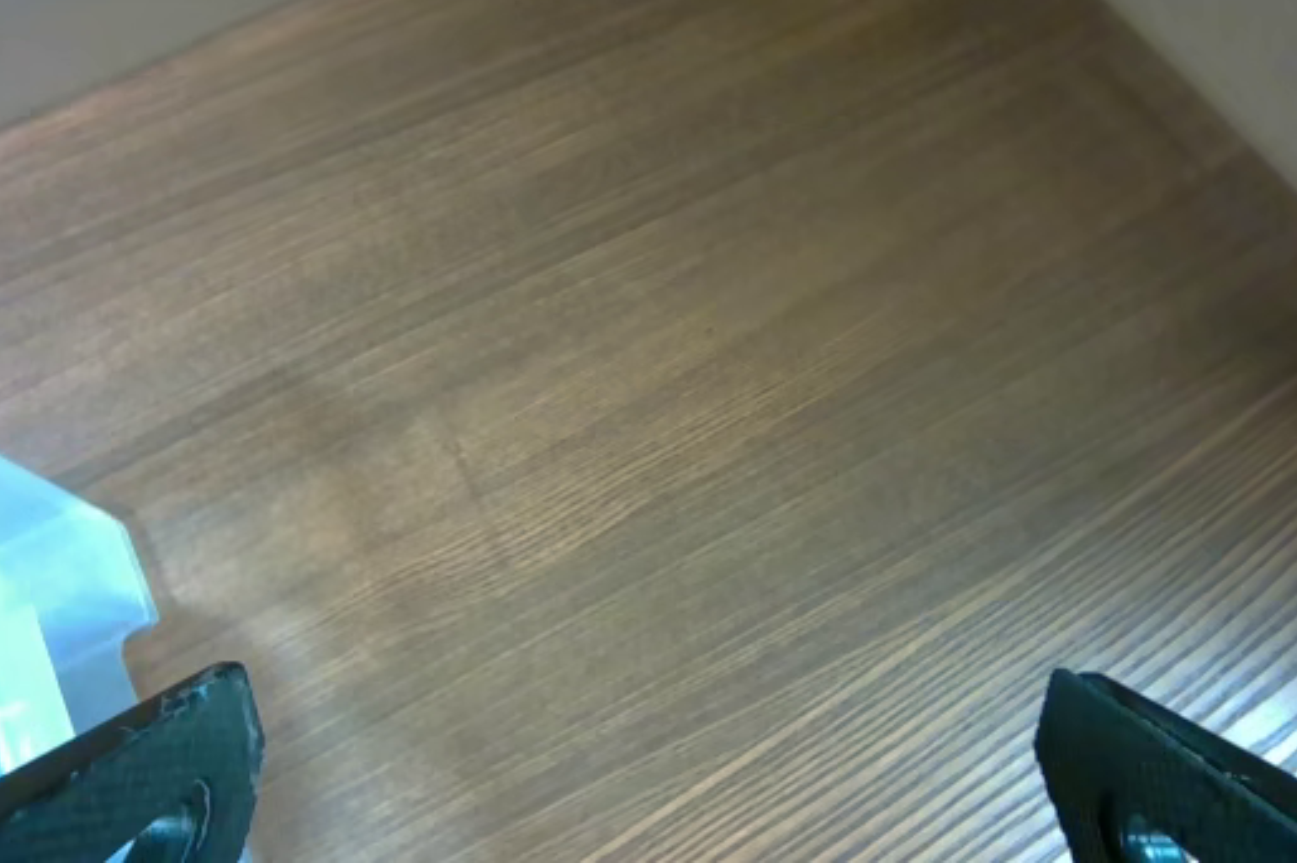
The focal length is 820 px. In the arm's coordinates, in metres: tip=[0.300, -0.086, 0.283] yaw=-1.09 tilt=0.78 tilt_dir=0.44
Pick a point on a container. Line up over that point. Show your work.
Container: at (6, 576)
Spot straight below the gripper: (645, 704)
Gap right in the image ≈ -0.216 m
Gap up in the image ≈ 0.038 m
Image right, in the arm's axes = (cos(yaw), sin(yaw)) = (cos(-1.09), sin(-1.09)) = (0.462, -0.887)
Image up, in the arm's axes = (-sin(yaw), cos(yaw)) = (0.887, 0.462)
Move = gap right × image right + gap up × image up = -0.216 × (0.462, -0.887) + 0.038 × (0.887, 0.462) = (-0.066, 0.209) m
Goal = tip + move = (0.300, -0.086) + (-0.066, 0.209) = (0.234, 0.123) m
Length of the move = √((-0.066)² + 0.209²) = 0.219 m
Lined up before moving (within 0.02 m)? 0.219 ≥ 0.02, so no
